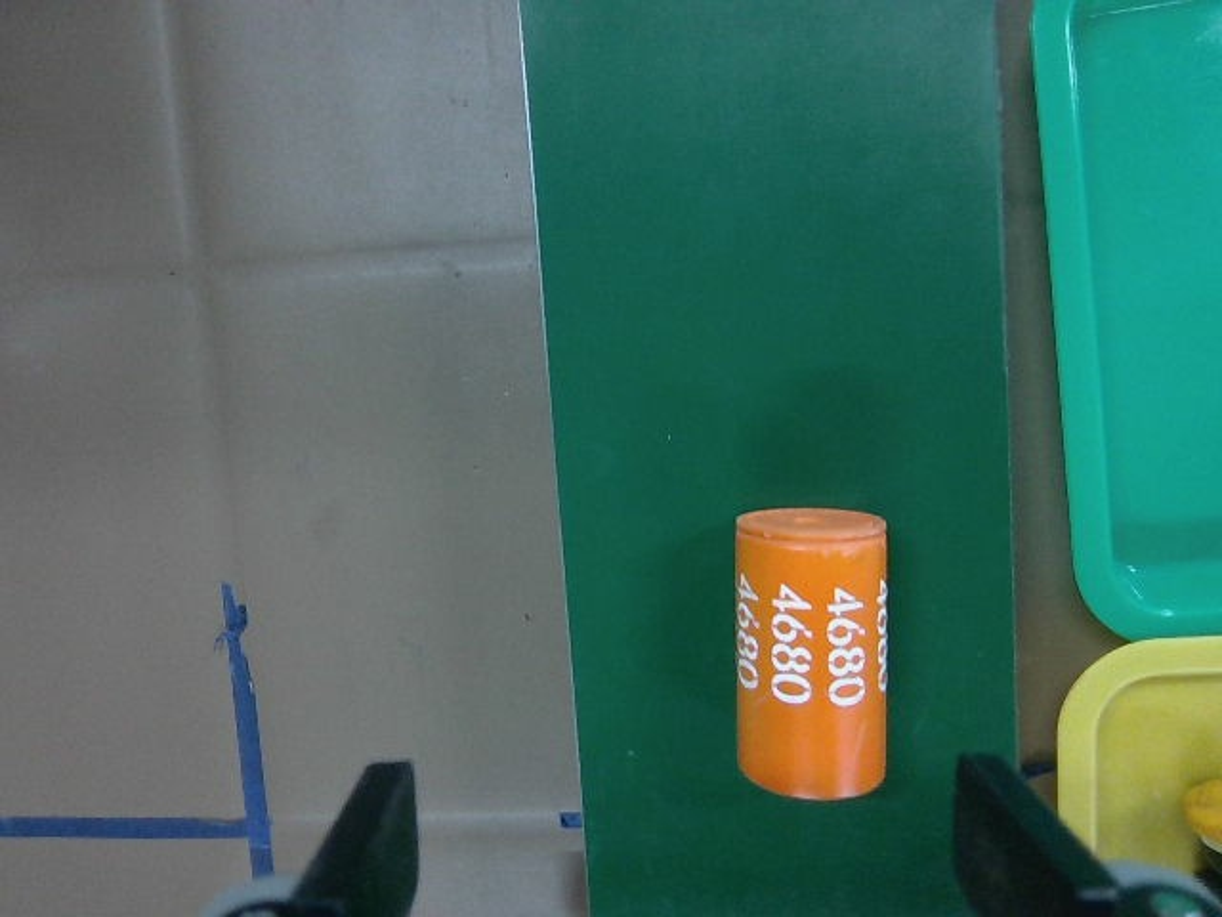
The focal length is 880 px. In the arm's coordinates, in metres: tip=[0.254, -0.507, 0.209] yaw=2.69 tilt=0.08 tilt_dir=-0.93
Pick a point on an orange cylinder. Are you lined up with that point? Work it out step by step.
Orange cylinder: at (812, 564)
Where the gripper would land: (680, 608)
Offset right in the image ≈ 0.037 m
Offset up in the image ≈ 0.024 m
Image right, in the arm's axes = (cos(yaw), sin(yaw)) = (cos(2.69), sin(2.69)) = (-0.900, 0.436)
Image up, in the arm's axes = (-sin(yaw), cos(yaw)) = (-0.436, -0.900)
Move = offset right · image right + offset up · image up = 0.037 · (-0.900, 0.436) + 0.024 · (-0.436, -0.900) = (-0.044, -0.005) m
New position = tip + move = (0.254, -0.507) + (-0.044, -0.005) = (0.210, -0.512) m
Length of the move = √((-0.044)² + (-0.005)²) = 0.044 m
Lined up (within 0.02 m)? 0.044 ≥ 0.02, so no
